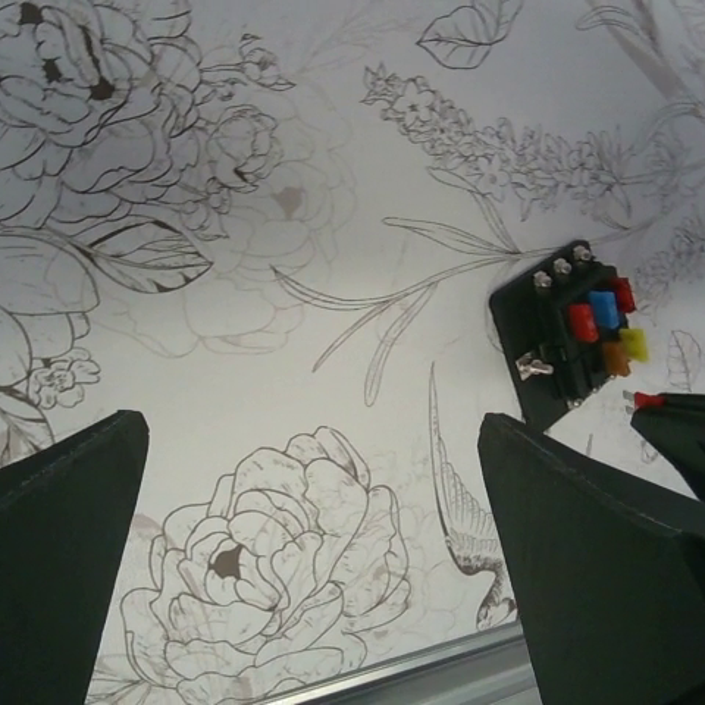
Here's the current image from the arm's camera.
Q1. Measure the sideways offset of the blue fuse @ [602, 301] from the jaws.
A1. 14.6cm to the right

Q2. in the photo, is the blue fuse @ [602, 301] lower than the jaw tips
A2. no

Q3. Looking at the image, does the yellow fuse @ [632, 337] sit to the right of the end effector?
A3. yes

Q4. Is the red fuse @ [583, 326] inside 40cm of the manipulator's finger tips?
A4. yes

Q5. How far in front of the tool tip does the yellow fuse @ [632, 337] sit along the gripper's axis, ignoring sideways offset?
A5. 11.4cm

